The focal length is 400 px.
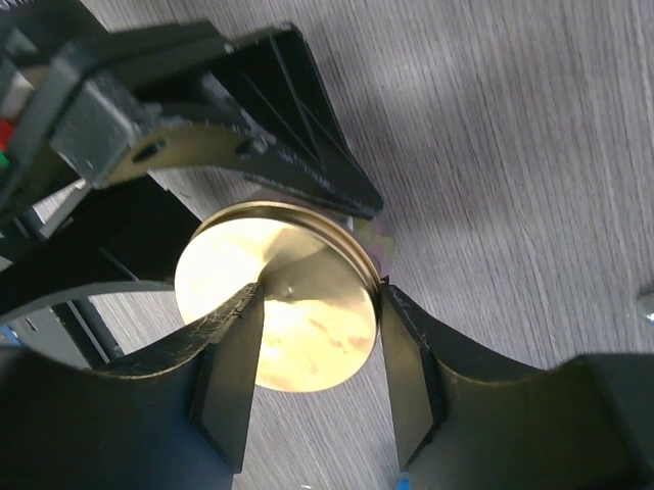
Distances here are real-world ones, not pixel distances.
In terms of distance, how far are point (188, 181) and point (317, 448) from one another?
20.1 centimetres

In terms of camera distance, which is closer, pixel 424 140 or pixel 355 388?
pixel 424 140

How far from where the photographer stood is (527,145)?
16.7 cm

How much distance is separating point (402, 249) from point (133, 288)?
0.125 metres

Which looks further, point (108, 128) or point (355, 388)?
point (355, 388)

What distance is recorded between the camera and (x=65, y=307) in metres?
0.305

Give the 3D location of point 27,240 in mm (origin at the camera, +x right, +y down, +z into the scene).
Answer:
(-217, -3, 284)

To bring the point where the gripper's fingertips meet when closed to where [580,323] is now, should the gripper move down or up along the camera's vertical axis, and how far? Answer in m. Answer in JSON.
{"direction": "down", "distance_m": 0.020}

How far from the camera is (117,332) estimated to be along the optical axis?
28.7cm

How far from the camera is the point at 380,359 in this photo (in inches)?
9.19

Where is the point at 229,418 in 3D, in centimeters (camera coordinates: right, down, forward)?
(-2.4, 4.1, 9.5)

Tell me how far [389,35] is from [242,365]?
140mm

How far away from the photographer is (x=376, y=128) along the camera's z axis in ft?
0.593

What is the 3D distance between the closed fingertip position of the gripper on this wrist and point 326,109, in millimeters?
70

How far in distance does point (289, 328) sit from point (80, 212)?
9.8 centimetres

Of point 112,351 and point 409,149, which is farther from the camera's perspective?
point 112,351

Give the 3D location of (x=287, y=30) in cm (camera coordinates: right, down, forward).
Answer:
(-1.4, -7.4, 13.7)

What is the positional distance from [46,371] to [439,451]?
61mm

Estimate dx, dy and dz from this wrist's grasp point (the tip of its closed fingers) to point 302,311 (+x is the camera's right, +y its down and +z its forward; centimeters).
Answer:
(-0.7, 0.7, 0.0)

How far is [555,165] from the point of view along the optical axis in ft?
0.548

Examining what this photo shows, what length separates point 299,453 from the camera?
0.288 metres

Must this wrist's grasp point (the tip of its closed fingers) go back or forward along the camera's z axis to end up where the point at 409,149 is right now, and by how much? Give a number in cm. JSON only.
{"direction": "forward", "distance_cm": 3.1}

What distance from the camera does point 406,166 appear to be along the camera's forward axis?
184 millimetres

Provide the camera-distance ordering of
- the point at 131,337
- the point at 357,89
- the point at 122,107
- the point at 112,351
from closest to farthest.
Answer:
the point at 122,107, the point at 357,89, the point at 131,337, the point at 112,351

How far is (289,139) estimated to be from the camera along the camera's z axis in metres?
0.132

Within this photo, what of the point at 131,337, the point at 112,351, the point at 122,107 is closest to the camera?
the point at 122,107

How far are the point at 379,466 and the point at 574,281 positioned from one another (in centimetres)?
17.8
